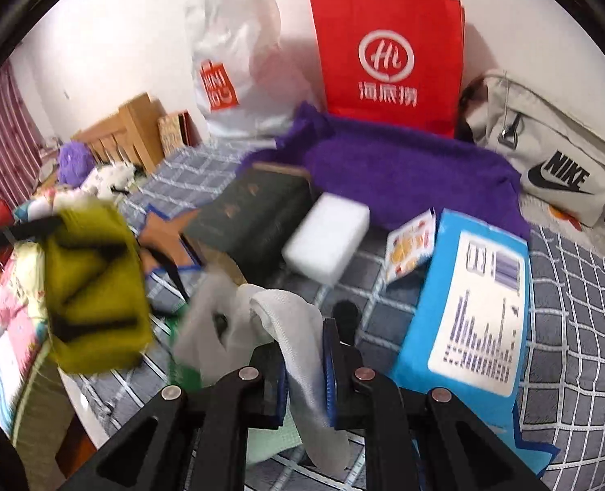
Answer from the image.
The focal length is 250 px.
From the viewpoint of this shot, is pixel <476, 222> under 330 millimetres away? Yes
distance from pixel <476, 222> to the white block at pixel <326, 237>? Somewhere around 133 millimetres.
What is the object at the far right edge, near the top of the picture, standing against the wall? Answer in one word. Bag
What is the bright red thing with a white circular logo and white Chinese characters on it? A red shopping bag
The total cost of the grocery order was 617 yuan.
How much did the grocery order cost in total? 617 yuan
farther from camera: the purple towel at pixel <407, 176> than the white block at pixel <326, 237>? Yes
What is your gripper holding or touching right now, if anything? It is holding a whitish-grey piece of cloth.
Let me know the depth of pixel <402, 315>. About 196 millimetres.
